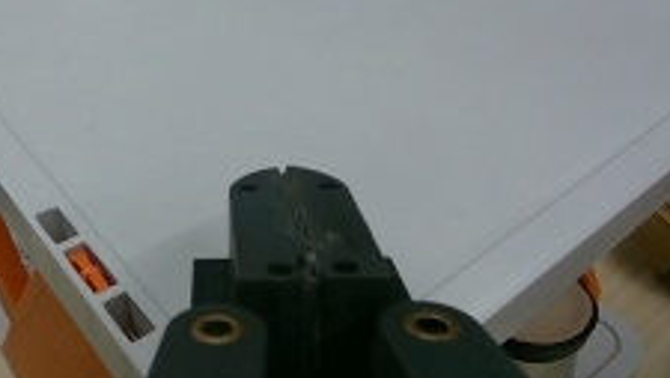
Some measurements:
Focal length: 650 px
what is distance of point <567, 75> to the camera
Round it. 7 inches.
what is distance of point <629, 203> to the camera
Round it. 4 inches.
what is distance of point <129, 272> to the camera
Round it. 4 inches.
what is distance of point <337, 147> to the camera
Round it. 5 inches.
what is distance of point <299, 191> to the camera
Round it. 4 inches.
